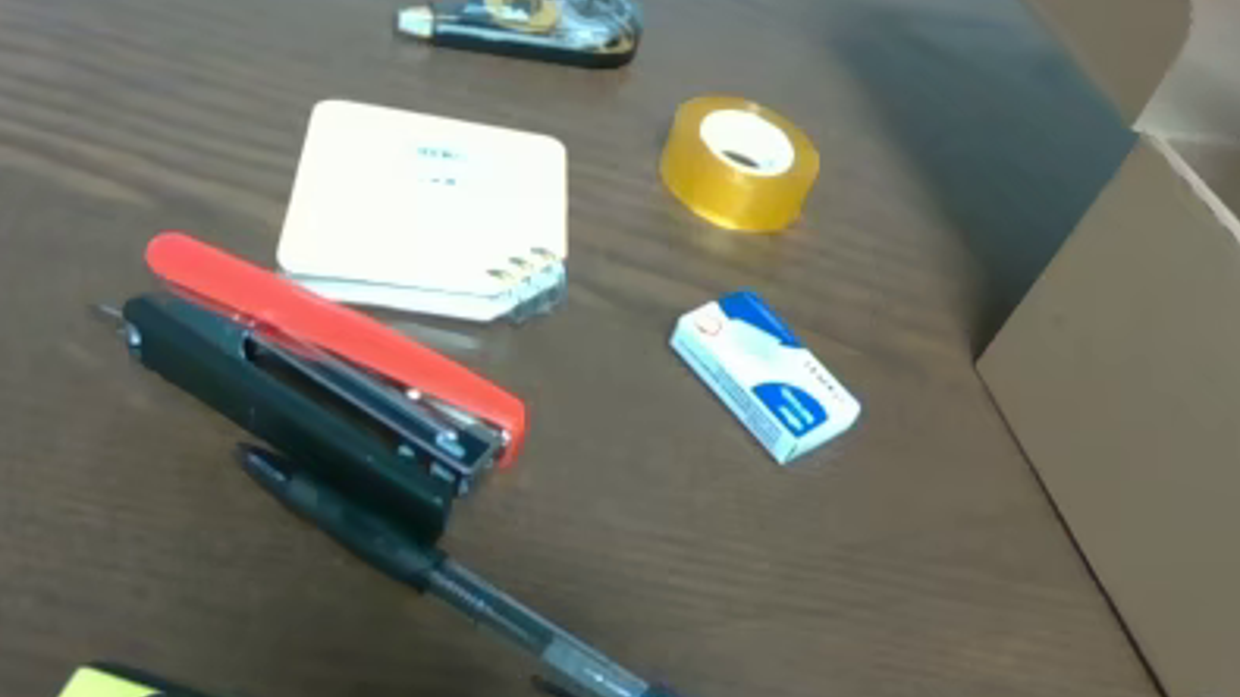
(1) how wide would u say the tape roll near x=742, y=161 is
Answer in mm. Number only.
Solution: 52
